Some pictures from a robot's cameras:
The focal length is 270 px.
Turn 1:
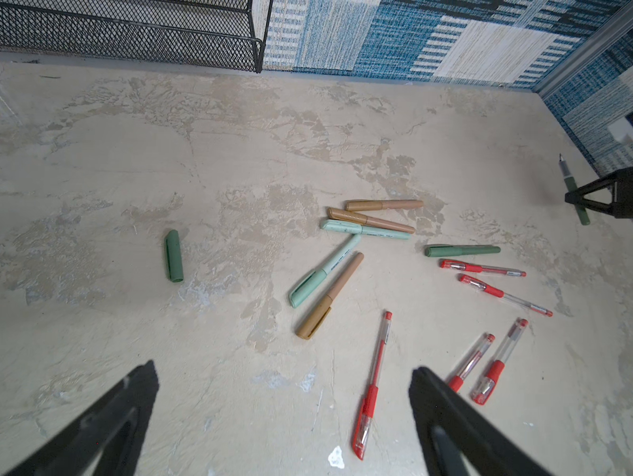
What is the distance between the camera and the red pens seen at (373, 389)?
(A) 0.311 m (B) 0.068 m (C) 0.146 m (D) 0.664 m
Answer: (A) 0.311 m
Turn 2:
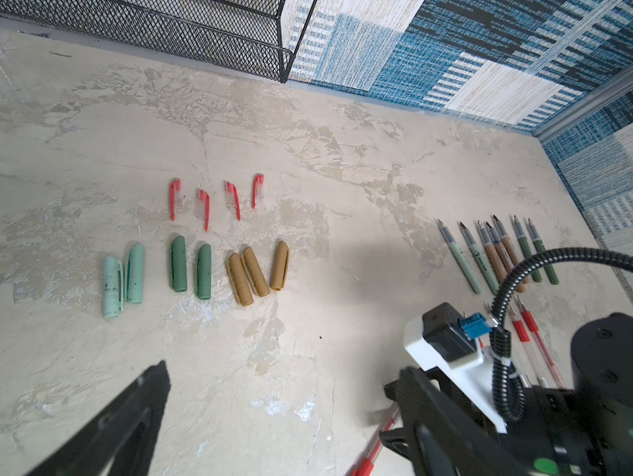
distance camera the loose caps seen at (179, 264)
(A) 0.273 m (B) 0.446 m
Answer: (A) 0.273 m
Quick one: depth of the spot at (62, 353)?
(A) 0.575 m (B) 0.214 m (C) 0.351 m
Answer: (B) 0.214 m
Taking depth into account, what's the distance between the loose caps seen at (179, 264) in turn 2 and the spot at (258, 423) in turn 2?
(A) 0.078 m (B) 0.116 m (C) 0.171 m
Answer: (C) 0.171 m
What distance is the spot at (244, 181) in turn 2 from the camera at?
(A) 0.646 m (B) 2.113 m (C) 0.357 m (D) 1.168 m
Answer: (C) 0.357 m
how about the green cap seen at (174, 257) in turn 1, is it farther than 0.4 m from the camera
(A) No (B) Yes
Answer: (A) No
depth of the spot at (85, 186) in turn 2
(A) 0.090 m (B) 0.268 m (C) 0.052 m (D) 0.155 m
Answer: (B) 0.268 m
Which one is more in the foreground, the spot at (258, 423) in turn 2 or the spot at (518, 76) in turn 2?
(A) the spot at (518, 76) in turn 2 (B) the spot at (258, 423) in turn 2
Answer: (B) the spot at (258, 423) in turn 2
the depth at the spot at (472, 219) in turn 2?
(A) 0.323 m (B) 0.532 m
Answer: (B) 0.532 m
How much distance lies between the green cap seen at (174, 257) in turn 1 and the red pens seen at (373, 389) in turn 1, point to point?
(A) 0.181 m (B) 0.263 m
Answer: (B) 0.263 m
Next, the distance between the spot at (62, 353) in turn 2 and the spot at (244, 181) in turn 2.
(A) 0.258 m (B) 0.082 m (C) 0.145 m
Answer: (A) 0.258 m
